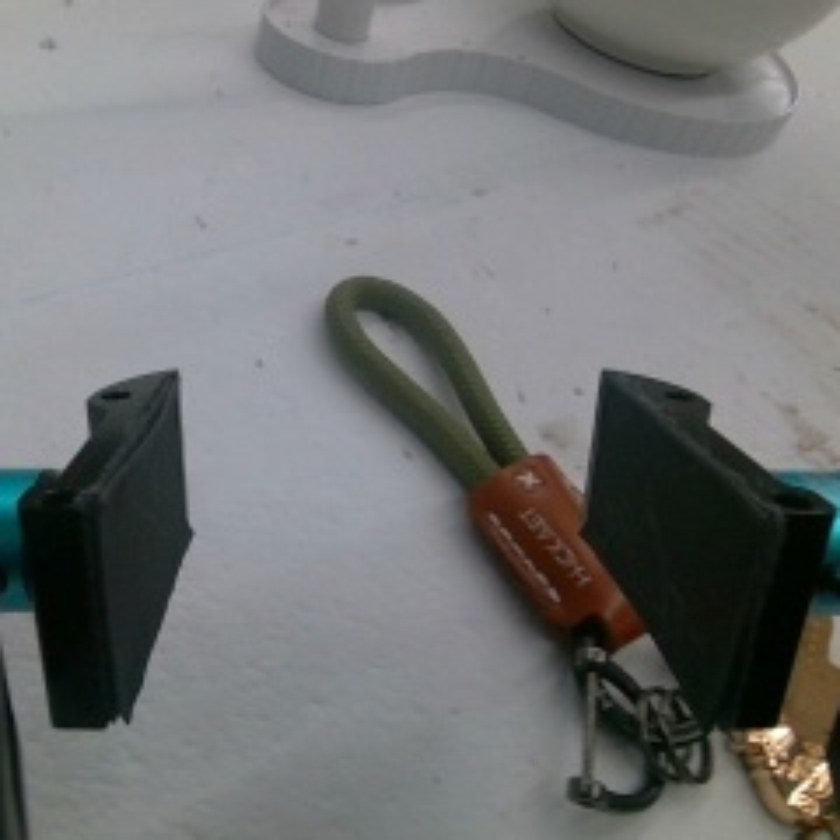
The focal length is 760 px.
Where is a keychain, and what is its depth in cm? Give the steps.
Location: (526, 502)
Edge pixels: (385, 280), (654, 798)
Apparent span = √((654 − 385)² + (798 − 280)²) = 584 px
Real span ≈ 12.5 cm
Depth = focal length × real span ÷ apparent span = 760 × 12.5 ÷ 584 = 16.3 cm
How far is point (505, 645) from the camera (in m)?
0.143
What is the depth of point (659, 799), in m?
0.129
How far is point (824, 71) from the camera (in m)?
0.397
